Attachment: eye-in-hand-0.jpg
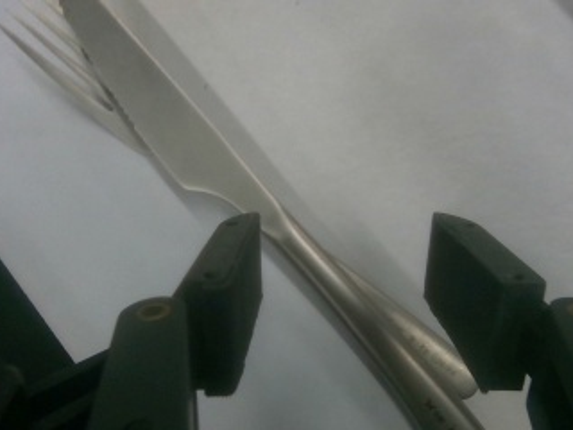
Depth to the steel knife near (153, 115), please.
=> Maybe 0.133 m.
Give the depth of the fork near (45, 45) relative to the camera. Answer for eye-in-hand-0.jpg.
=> About 0.157 m.
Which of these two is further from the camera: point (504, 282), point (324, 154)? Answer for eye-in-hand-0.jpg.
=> It would be point (324, 154).
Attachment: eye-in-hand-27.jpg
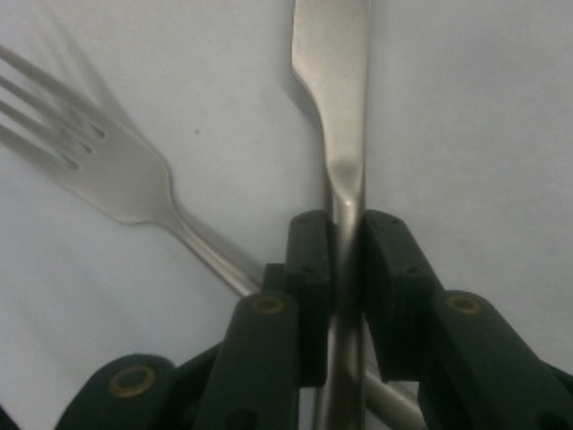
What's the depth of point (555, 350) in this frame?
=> Approximately 0.107 m.
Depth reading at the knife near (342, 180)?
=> Maybe 0.091 m.
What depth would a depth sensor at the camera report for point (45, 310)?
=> 0.119 m from the camera.
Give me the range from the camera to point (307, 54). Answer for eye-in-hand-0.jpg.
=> I'd estimate 0.148 m.
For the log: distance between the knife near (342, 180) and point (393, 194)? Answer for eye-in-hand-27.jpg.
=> Roughly 0.027 m in a straight line.
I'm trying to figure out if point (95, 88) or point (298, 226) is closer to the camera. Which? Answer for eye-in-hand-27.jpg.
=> Point (298, 226).
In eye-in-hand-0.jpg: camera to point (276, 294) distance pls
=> 0.136 m, roughly.
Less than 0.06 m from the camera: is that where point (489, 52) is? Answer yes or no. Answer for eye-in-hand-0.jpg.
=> no
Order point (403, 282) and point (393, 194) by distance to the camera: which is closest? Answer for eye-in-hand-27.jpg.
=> Point (403, 282) is closer.
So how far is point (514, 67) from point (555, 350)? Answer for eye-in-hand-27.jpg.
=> Around 0.083 m, point to point.
